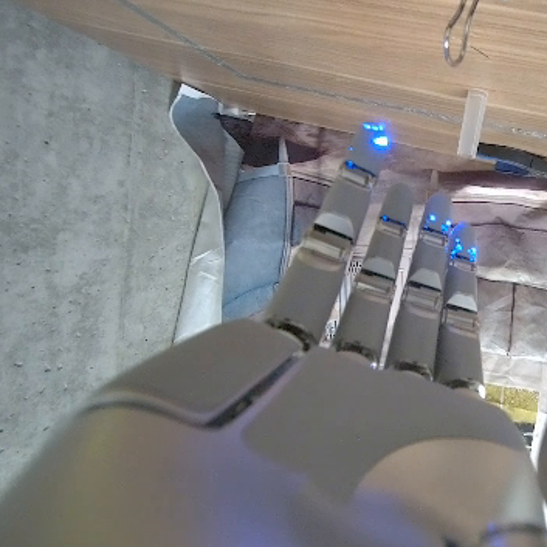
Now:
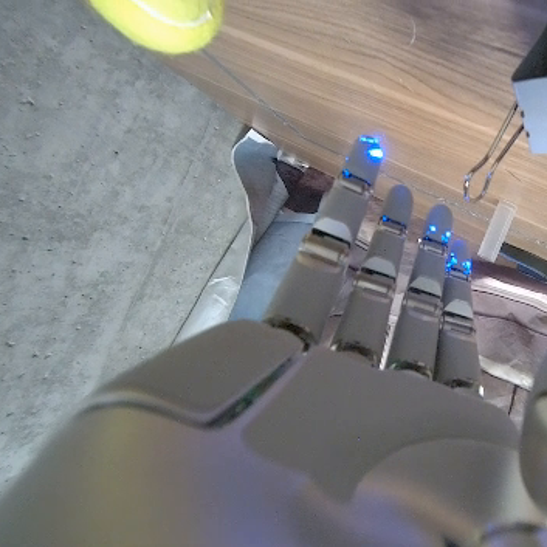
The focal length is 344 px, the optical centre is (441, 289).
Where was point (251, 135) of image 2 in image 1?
[185, 91]
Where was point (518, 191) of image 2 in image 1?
[487, 71]
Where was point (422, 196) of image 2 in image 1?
[385, 111]
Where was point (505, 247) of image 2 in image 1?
[482, 147]
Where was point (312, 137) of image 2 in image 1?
[252, 73]
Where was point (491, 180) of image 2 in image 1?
[456, 66]
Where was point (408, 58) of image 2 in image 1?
out of view
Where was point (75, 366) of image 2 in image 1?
[89, 371]
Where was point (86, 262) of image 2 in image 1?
[60, 268]
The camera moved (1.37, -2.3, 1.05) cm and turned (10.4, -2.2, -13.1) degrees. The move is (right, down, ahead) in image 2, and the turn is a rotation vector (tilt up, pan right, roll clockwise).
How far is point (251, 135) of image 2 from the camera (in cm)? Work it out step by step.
Same point in image 1: (185, 91)
Lens distortion: small, but non-square pixels can throw off triangulation
Depth ~ 74.9 cm
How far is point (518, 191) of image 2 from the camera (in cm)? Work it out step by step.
Same point in image 1: (487, 71)
Lens distortion: small, but non-square pixels can throw off triangulation
Depth ~ 33.4 cm
